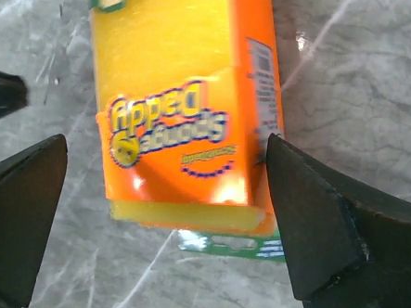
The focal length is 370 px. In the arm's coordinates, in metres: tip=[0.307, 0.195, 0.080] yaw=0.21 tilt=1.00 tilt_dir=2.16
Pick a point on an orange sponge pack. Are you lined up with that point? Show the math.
Orange sponge pack: at (185, 109)
Going straight down, the gripper lands at: (166, 146)
Error right in the picture ≈ 0.008 m
Error up in the picture ≈ 0.016 m
Picture right, in the arm's axes = (cos(yaw), sin(yaw)) = (cos(0.21), sin(0.21)) = (0.978, 0.208)
Picture up, in the arm's axes = (-sin(yaw), cos(yaw)) = (-0.208, 0.978)
Move = error right · picture right + error up · picture up = 0.008 · (0.978, 0.208) + 0.016 · (-0.208, 0.978) = (0.004, 0.017) m
Target = tip + move = (0.307, 0.195) + (0.004, 0.017) = (0.311, 0.212) m
Length of the move = √(0.004² + 0.017²) = 0.017 m
Lined up (within 0.02 m)? 0.017 < 0.02, so yes
